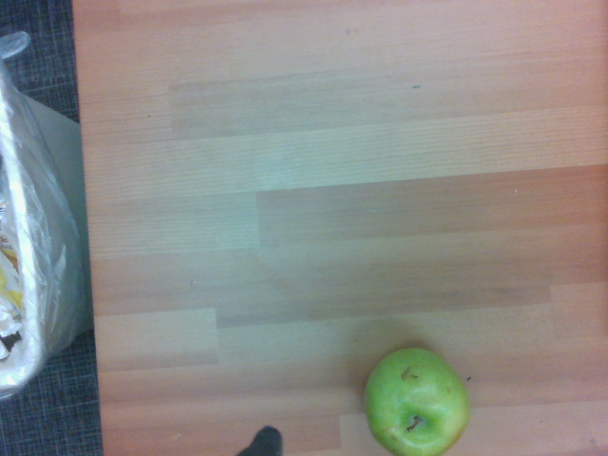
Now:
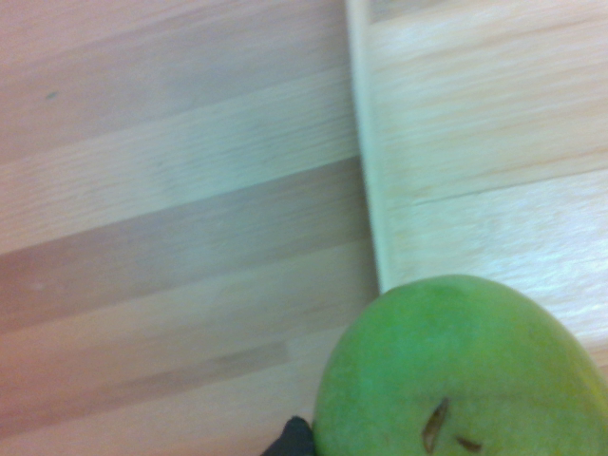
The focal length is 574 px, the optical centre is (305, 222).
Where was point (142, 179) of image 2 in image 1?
[467, 152]
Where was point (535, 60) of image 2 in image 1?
out of view
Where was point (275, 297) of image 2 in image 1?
[547, 252]
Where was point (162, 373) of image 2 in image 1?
[450, 296]
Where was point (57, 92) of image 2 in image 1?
[423, 87]
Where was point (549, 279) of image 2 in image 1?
out of view
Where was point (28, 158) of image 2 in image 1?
[393, 126]
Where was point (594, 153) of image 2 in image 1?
out of view
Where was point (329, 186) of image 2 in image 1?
[599, 177]
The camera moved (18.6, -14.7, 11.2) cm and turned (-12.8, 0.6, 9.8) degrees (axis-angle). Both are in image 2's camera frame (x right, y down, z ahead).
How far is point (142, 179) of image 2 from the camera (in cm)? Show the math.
In image 1: (467, 152)
Lens distortion: small
With the camera's turn undone = (467, 152) rotated by (12.8, -0.6, -9.8) degrees = (444, -11)
Disparity in x = 444 - 142 = 302 px
Pixels from centre = 444 - 305 = 139 px
Depth = (focal length * move right - pixels from centre * move ahead) / disparity = (574 * 18.6 - 139 * 11.2) / 302 = (10676.4 - 1556.8) / 302 = 9119.6 / 302 = 30.2 cm
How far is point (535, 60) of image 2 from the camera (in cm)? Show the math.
In image 1: out of view, so can't triangulate
Estimated depth ≈ 28.5 cm
